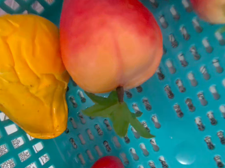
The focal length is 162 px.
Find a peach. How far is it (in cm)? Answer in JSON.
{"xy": [108, 37], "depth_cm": 7.4}
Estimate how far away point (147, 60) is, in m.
0.084
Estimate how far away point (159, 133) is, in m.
0.129
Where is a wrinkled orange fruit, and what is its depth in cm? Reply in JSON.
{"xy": [12, 72], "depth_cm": 8.7}
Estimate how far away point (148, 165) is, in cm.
13.4
